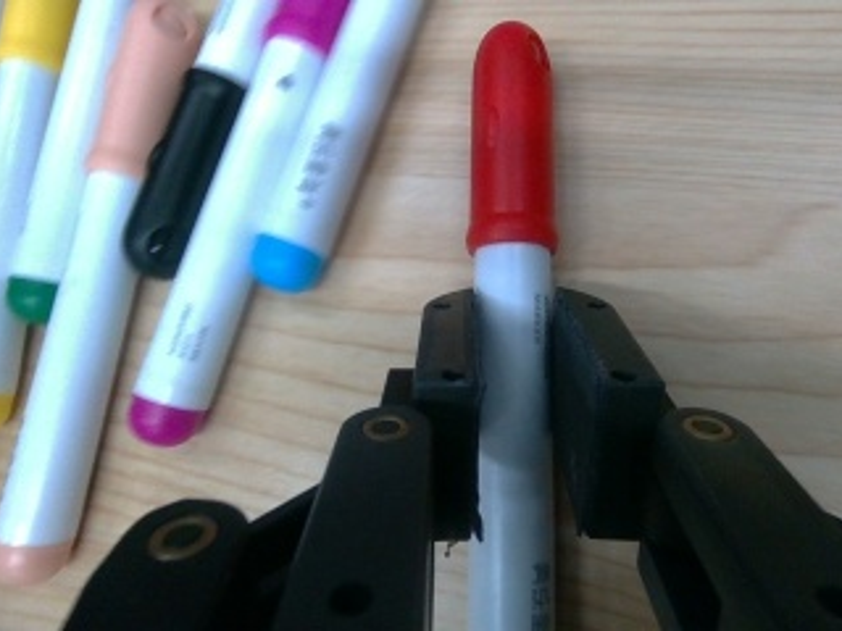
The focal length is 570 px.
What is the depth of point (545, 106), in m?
0.10
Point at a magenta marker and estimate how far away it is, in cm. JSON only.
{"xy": [201, 319], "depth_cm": 11.6}
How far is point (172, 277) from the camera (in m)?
0.13
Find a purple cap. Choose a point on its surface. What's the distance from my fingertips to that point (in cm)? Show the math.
Where the fingertips would meet: at (502, 348), depth ≈ 11.2 cm
Purple cap: at (164, 427), depth ≈ 11.5 cm
Forward = object depth − fingertip depth = 11.5 − 11.2 = 0.3 cm
Right of the fingertips ≈ -6.8 cm
Down from the fingertips ≈ 1.6 cm
Distance = √(forward² + right² + down²) = √(0.3² + (-6.8)² + 1.6²) = 7.0 cm
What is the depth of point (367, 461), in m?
0.06
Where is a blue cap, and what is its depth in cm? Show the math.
Position in the image: (288, 266)
Edge pixels: (253, 255), (317, 279)
Apparent span = √((317 − 253)² + (279 − 255)²) = 68 px
True span ≈ 1.4 cm
Depth = focal length × true span ÷ apparent span = 570 × 1.4 ÷ 68 = 11.7 cm
